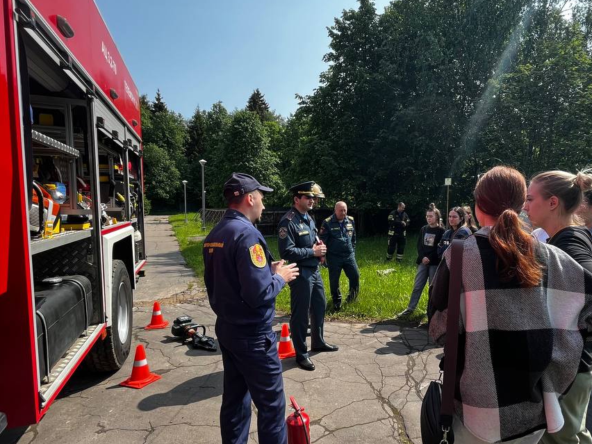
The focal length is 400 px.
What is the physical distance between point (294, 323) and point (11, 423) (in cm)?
285

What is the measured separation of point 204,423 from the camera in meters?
3.47

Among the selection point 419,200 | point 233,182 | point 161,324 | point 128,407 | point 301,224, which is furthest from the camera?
point 419,200

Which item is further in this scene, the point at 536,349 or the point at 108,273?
the point at 108,273

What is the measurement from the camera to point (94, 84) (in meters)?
3.83

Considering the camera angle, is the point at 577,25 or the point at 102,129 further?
the point at 577,25

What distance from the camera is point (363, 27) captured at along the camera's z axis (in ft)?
72.6

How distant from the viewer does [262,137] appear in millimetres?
32578

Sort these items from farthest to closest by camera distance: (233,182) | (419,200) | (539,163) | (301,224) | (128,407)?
(419,200)
(539,163)
(301,224)
(128,407)
(233,182)

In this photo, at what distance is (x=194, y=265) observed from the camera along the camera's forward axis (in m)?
13.2

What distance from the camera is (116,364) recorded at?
4.51 meters

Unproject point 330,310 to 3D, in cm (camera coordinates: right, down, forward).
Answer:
(62, 154, 690)

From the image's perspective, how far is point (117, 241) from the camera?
4.56 metres

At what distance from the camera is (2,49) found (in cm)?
221

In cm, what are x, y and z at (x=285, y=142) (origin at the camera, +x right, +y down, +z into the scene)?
(-52, -558, 2928)

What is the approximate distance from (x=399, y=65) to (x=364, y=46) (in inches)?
107

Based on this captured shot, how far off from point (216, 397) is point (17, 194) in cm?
255

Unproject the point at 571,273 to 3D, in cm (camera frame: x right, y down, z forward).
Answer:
(116, 22, 154)

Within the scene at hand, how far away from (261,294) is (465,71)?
67.5 ft

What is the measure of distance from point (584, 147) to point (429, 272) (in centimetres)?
1405

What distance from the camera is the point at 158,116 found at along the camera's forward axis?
61796 mm

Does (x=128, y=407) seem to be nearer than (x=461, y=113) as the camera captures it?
Yes

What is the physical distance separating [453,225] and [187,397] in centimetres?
461
